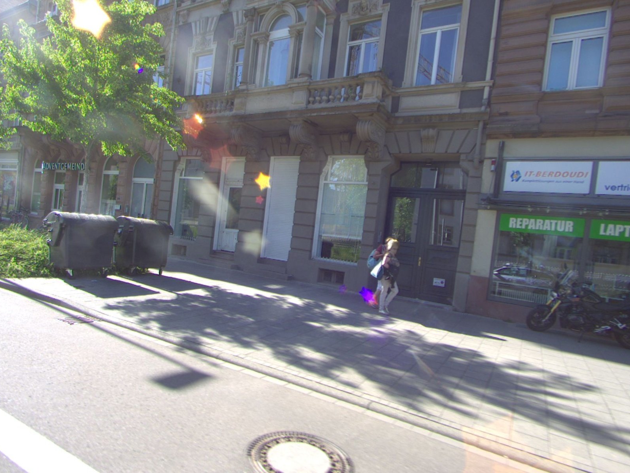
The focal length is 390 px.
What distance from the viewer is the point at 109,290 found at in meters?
7.71

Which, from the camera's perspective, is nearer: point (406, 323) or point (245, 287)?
point (406, 323)

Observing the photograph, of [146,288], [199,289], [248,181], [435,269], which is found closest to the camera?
[146,288]

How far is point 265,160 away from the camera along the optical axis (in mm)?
13049

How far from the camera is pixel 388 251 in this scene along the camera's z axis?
853 cm

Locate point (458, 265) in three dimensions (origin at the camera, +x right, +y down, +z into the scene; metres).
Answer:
(3.59, 0.71, 9.93)

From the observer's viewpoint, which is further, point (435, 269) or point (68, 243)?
point (435, 269)

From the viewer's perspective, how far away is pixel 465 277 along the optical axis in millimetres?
9745

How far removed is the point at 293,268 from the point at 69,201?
13658mm

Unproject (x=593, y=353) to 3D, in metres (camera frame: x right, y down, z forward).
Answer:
(4.85, 1.97, 6.95)

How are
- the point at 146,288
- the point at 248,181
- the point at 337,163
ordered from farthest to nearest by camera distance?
the point at 248,181, the point at 337,163, the point at 146,288

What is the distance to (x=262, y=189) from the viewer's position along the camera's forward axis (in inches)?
514

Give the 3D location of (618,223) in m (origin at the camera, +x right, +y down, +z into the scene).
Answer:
(6.38, -0.26, 8.47)

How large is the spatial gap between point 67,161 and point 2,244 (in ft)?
39.9

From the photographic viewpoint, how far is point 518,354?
6.39 meters

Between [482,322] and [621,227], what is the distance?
133 inches

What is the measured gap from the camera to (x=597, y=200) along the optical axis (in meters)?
8.60

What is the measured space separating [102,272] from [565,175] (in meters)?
10.8

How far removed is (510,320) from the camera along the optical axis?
920 cm

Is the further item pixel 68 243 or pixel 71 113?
pixel 71 113

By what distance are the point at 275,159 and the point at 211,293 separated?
604cm

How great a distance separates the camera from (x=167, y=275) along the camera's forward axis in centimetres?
1043

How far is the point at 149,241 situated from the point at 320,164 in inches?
213
